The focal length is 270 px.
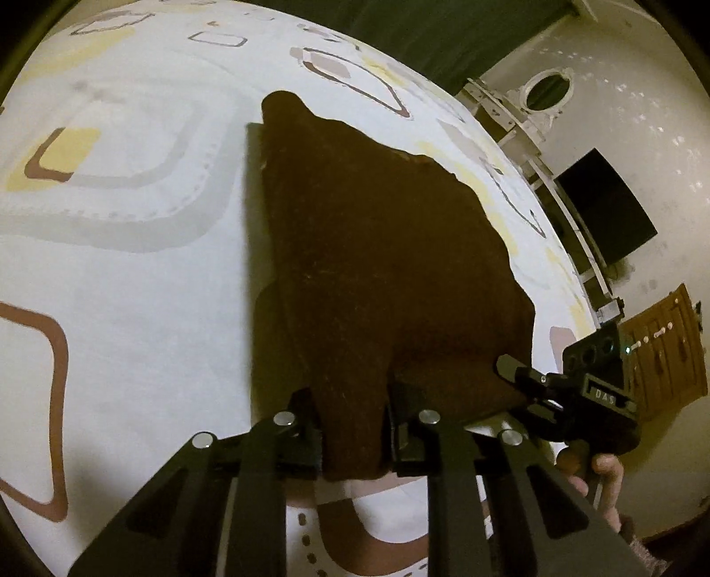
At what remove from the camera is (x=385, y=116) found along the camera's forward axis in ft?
1.16

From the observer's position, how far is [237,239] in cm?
14.2

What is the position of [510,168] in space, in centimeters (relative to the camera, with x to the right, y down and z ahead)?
(57.1, -47.5, 81.2)

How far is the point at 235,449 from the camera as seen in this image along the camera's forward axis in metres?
0.07

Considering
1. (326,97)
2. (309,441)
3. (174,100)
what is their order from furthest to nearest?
(326,97), (174,100), (309,441)

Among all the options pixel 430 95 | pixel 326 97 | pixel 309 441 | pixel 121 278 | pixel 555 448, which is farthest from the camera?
pixel 430 95

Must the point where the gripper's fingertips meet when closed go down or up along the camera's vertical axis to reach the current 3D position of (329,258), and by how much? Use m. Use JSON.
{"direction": "up", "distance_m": 0.051}

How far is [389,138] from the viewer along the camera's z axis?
312 millimetres

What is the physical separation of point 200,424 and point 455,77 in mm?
2804

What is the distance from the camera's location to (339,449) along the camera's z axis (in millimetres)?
80

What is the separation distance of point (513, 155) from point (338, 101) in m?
1.85

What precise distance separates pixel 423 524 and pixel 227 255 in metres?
0.19

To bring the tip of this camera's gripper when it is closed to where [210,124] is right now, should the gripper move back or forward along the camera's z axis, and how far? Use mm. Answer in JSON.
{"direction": "forward", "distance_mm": 38}

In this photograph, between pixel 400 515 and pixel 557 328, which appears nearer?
pixel 400 515

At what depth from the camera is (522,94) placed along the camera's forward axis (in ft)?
4.87

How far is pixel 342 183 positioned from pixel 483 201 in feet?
1.12

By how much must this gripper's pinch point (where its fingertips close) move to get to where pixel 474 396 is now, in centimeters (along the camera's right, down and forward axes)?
(7.4, 2.7, 2.2)

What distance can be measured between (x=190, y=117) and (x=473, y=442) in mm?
276

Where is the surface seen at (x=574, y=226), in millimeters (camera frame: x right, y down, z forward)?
(1324, -433, 1228)

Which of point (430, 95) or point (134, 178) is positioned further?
point (430, 95)

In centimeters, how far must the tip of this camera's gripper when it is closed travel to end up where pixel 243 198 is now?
12.3

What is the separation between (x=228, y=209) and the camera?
0.15 m

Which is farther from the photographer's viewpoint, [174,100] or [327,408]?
[174,100]

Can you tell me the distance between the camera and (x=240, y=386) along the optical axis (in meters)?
0.11

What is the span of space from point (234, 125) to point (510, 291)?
10.54 inches

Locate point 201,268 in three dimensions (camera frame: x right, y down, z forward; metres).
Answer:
(-0.079, -0.015, 0.124)

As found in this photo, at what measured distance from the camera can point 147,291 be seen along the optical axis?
4.07 inches
